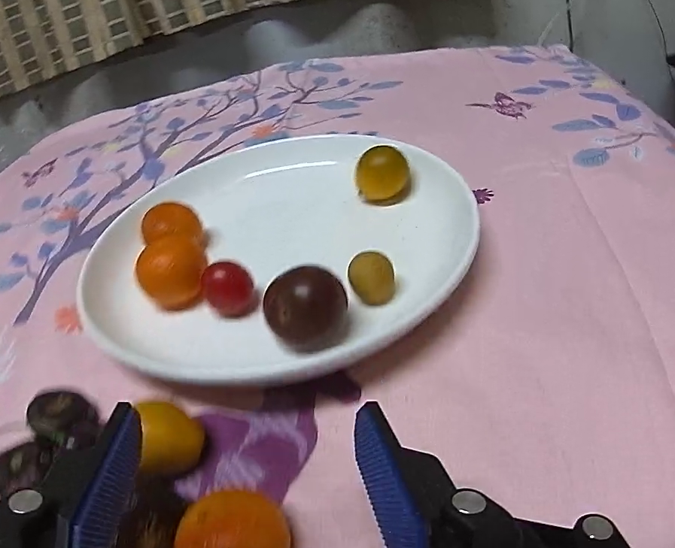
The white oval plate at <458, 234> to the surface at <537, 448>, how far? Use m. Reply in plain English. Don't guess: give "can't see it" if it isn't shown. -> About 0.127m apart.
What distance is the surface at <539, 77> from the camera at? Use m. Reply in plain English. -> The camera is 0.495m from the surface at <539, 77>.
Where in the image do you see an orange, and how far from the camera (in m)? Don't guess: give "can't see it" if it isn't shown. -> <232, 539>, 0.132m
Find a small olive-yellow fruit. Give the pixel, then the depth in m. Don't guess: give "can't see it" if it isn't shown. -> <369, 276>, 0.239m
